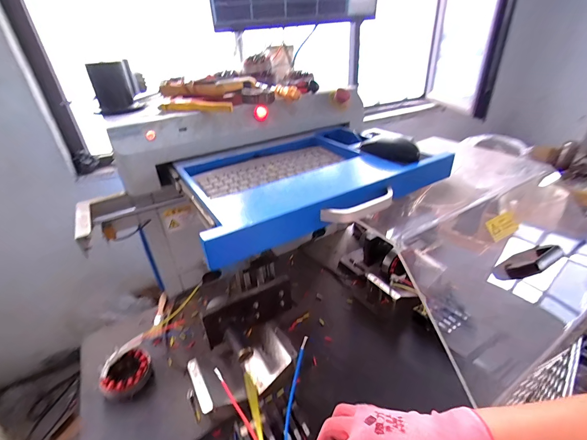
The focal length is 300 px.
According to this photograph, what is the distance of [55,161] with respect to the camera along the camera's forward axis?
116.7cm

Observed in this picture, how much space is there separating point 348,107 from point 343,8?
327mm

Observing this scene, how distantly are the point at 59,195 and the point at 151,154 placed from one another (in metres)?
0.937

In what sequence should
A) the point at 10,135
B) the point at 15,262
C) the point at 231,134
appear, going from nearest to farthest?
the point at 231,134, the point at 10,135, the point at 15,262

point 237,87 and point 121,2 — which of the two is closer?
point 237,87

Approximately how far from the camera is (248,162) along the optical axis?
61.2cm

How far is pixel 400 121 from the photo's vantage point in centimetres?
174.8

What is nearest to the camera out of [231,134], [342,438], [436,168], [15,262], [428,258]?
[342,438]

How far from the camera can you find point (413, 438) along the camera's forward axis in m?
0.281

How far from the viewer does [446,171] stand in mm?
565

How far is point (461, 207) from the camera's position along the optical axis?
4.908 feet

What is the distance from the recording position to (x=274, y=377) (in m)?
0.542

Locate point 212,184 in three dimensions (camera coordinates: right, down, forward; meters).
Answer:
(-0.144, -0.063, 0.536)

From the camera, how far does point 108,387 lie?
549mm

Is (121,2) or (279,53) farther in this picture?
(121,2)

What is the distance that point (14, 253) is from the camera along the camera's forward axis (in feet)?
4.134

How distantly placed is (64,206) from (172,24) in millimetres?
853

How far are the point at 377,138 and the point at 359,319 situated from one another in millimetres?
405

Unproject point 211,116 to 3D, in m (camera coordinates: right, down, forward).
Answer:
(-0.170, -0.215, 0.623)

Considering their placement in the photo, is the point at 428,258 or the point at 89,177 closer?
the point at 428,258

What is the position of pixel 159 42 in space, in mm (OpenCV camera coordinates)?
(-540, -715, 1206)

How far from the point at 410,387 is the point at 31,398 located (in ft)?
5.333

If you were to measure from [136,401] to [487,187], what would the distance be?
167.9cm
